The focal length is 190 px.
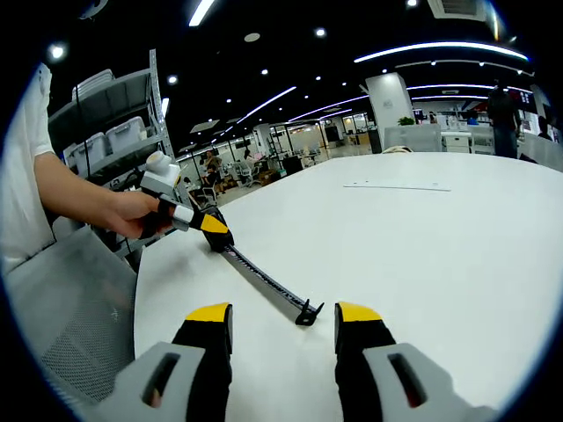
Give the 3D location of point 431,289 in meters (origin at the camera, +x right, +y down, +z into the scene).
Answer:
(0.142, 0.070, 0.129)

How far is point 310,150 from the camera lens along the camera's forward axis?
4944mm

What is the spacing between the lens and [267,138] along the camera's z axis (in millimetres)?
5188

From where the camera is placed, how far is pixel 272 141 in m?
5.192

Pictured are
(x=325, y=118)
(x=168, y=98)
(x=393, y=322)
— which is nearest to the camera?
(x=393, y=322)

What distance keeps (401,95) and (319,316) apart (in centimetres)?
561.5

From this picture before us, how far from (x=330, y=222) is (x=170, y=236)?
55.0 cm

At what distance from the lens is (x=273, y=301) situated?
19.1 cm

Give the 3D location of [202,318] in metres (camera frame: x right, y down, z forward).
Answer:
(-0.043, 0.053, 0.080)

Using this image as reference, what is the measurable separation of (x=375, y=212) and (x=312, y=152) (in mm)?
4962

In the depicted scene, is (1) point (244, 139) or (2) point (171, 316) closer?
(2) point (171, 316)

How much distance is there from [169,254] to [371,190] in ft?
1.774

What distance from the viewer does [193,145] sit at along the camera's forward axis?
5.088 meters

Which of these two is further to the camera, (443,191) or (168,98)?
(168,98)

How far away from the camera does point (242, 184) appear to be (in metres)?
5.412

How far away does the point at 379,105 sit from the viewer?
13.060 ft

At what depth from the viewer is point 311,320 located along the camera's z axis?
147 mm

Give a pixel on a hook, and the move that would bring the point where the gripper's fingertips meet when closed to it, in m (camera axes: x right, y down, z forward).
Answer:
[307, 313], offset (0.016, 0.022, 0.021)

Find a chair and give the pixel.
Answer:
(71, 326)
